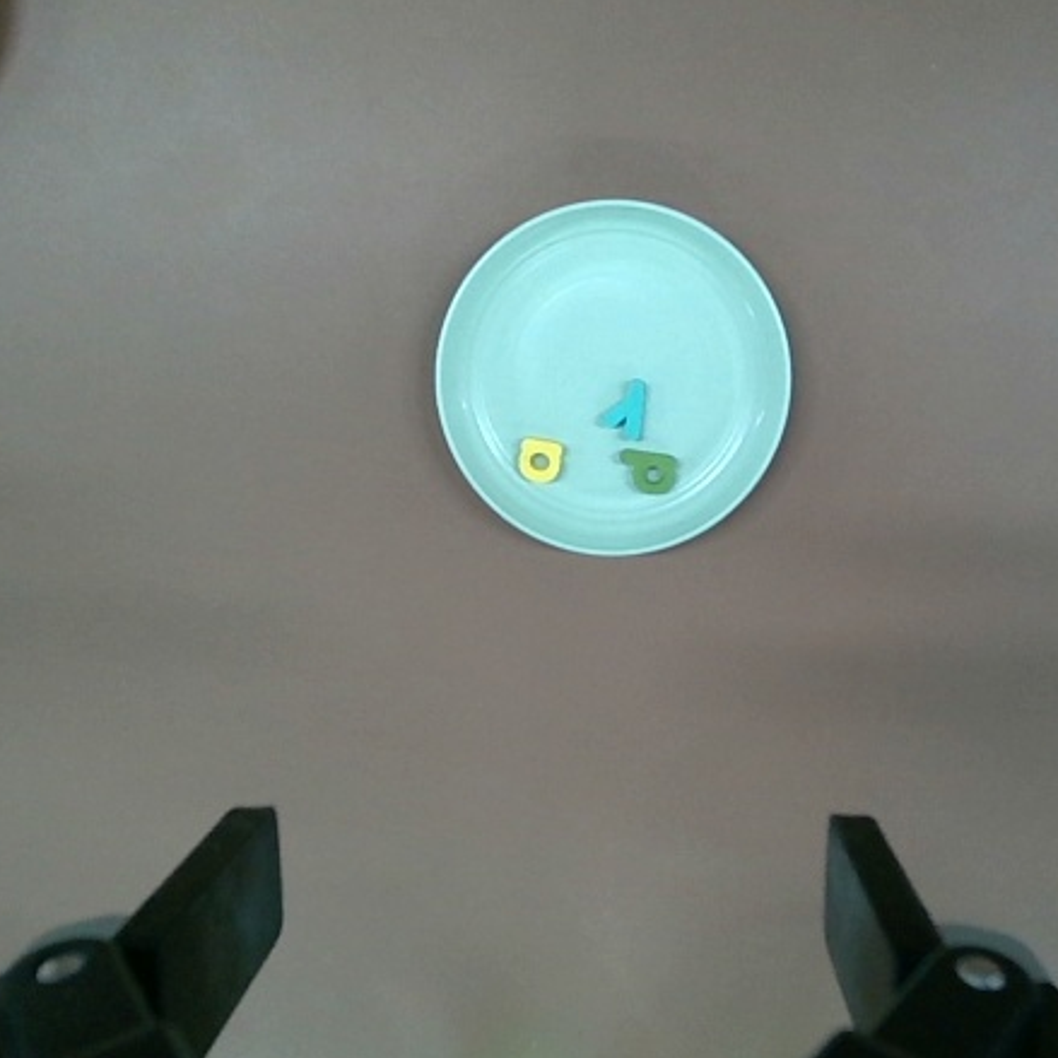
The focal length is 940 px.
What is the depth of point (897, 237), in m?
0.528
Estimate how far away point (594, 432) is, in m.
0.548
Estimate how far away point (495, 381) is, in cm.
54.1
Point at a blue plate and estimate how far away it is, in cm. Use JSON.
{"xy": [613, 381], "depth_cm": 54.2}
